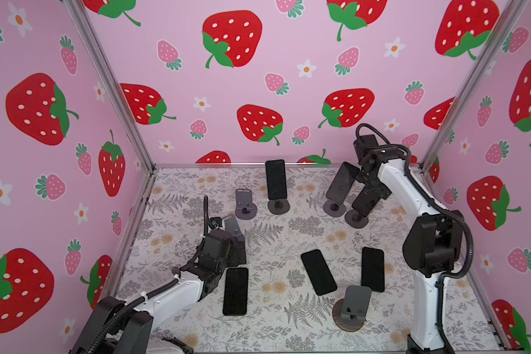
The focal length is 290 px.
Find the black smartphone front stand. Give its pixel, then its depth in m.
(322, 281), 0.907 m
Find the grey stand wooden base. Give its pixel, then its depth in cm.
(349, 313), 79.4 cm
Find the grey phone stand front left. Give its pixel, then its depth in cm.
(231, 224), 95.1 cm
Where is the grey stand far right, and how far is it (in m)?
(353, 217), 1.070 m
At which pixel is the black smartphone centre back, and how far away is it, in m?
(276, 172), 1.016 m
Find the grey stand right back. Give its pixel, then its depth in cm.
(331, 207), 110.0 cm
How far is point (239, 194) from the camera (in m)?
1.013
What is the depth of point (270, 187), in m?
1.031
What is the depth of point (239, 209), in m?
1.070
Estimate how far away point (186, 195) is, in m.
1.140
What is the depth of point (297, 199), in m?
1.123
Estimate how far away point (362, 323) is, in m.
0.830
